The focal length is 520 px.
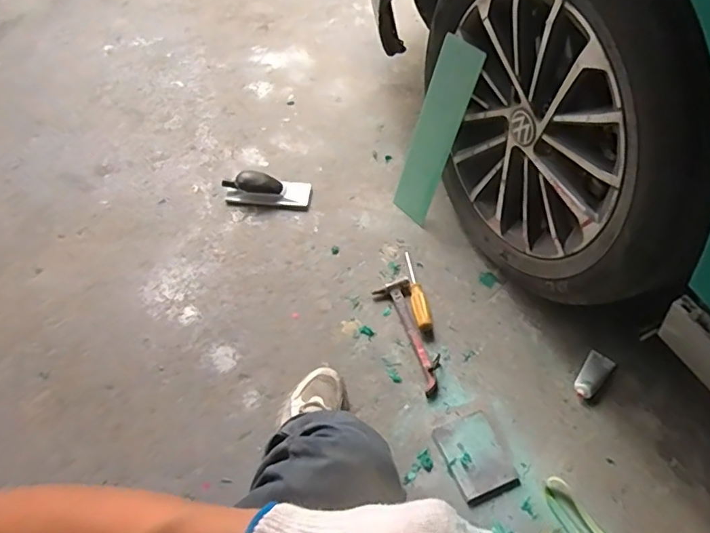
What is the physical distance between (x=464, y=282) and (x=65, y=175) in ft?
3.138

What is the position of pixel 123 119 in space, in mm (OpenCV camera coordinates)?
(-604, -385, 1322)

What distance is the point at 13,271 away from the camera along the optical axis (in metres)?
1.070

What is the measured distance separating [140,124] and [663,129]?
1170mm

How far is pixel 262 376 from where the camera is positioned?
948 millimetres

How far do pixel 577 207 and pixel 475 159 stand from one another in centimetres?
27.4

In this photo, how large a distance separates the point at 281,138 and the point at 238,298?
49.0cm

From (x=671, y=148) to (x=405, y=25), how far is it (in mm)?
1005

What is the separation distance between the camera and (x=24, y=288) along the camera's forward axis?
1.049m

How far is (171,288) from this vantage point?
1054 mm

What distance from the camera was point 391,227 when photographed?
1.159 metres

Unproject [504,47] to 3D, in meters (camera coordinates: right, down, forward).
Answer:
(0.247, -0.362, 0.845)

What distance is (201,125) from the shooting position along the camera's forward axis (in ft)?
4.395

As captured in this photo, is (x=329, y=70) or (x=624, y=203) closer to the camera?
(x=624, y=203)

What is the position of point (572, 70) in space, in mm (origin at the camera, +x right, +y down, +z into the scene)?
(306, -278, 728)

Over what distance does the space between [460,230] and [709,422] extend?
552 millimetres

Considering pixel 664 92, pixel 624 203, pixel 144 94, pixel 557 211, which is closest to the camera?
pixel 664 92

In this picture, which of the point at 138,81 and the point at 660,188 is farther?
the point at 138,81

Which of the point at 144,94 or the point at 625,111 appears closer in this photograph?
the point at 625,111

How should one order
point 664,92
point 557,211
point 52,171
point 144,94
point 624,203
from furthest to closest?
point 144,94 > point 52,171 > point 557,211 > point 624,203 > point 664,92

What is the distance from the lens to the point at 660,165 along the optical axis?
64.8cm

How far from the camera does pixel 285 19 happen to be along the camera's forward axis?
1680mm

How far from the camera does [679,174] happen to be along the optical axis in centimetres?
63.3
